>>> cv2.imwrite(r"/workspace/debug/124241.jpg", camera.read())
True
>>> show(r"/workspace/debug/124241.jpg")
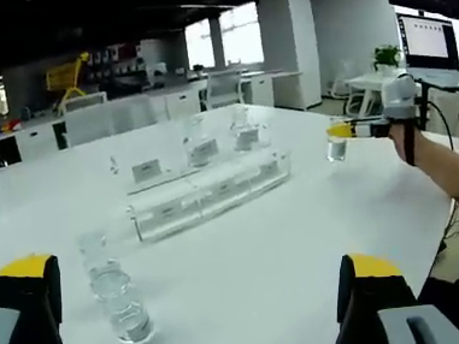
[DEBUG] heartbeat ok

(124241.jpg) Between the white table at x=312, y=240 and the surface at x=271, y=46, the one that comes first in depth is the white table at x=312, y=240.
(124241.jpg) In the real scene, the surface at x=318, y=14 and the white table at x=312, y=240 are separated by 572 centimetres, point to point.
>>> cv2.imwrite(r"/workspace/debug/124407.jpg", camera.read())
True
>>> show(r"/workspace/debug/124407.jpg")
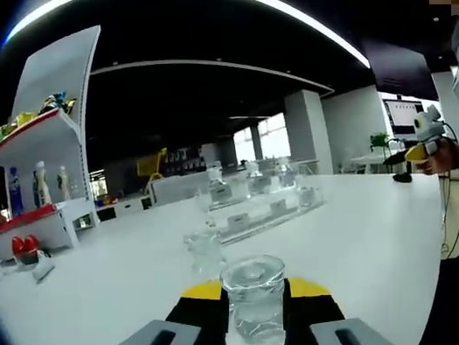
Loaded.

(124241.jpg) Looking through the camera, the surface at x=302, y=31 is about 396 centimetres away.
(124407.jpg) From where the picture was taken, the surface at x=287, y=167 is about 53 centimetres away.
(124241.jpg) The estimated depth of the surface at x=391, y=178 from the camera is 48 centimetres.
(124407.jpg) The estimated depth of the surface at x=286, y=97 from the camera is 472 centimetres.
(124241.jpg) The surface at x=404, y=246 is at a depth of 30 centimetres.
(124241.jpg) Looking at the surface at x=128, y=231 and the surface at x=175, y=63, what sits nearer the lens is the surface at x=128, y=231.
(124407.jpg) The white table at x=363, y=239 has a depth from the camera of 23 centimetres.
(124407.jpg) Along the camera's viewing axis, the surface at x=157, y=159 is 261 centimetres out.
